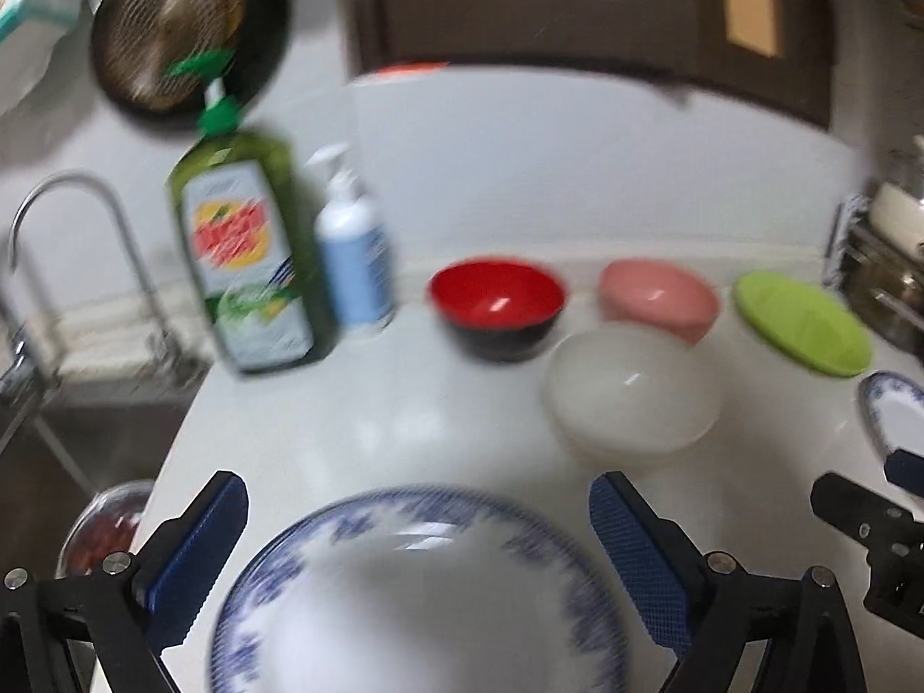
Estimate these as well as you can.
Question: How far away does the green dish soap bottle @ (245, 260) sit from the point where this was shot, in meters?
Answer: 0.289 meters

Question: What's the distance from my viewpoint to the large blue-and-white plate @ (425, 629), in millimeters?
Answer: 179 millimeters

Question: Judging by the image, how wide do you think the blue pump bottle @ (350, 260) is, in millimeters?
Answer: 59 millimeters

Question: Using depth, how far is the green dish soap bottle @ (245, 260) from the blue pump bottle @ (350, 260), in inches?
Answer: 3.6 inches

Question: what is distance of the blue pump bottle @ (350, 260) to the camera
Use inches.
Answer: 13.5 inches

